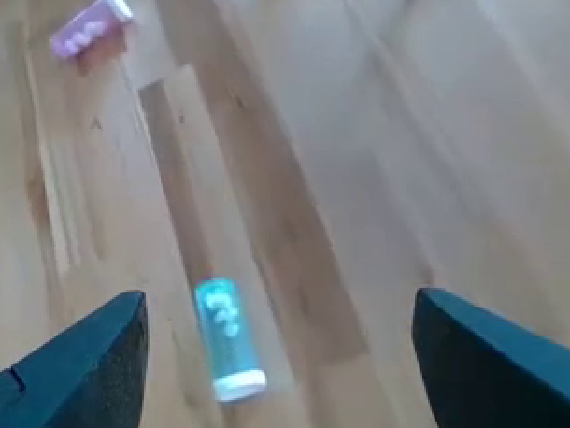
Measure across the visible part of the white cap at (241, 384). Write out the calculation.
Real size: about 2.8 cm
Opposite edges: (216, 392), (266, 377)
Size in pixels = sqrt((266 - 216)^2 + (392 - 377)^2) = 52 px
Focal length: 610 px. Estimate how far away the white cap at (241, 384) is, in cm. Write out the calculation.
Distance = focal length * real size / size in pixels = 610 * 2.8 / 52 = 32.8 cm
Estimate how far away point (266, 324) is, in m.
0.34
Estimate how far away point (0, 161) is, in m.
0.46
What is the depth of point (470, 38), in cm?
35.3
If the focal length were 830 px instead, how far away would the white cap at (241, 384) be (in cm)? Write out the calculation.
Distance = focal length * real size / size in pixels = 830 * 2.8 / 52 = 44.7 cm
